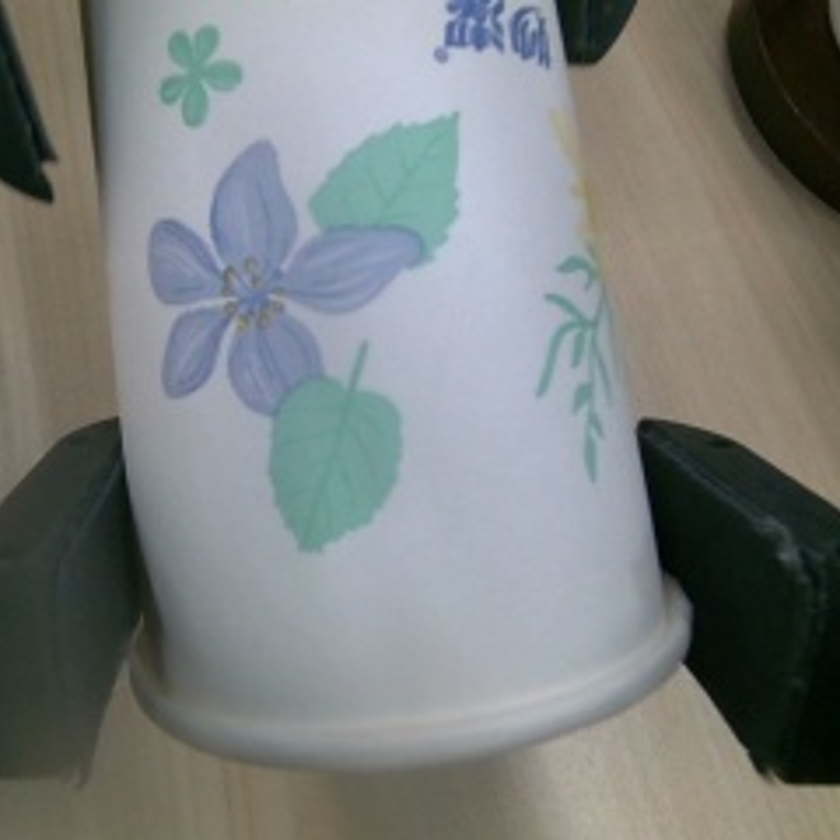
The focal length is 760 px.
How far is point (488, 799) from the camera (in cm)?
12.9
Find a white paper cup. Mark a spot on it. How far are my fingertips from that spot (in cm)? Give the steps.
Where the fingertips would meet: pixel (380, 463), depth ~ 11.2 cm
White paper cup: pixel (418, 610), depth ~ 5.6 cm
Ahead = object depth - fingertip depth = 5.6 - 11.2 = -5.6 cm
Right of the fingertips ~ -0.2 cm
Down from the fingertips ~ 0.7 cm
Distance = sqrt(ahead**2 + right**2 + down**2) = sqrt((-5.6)**2 + (-0.2)**2 + 0.7**2) = 5.6 cm
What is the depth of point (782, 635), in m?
0.062
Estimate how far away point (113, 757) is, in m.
0.129
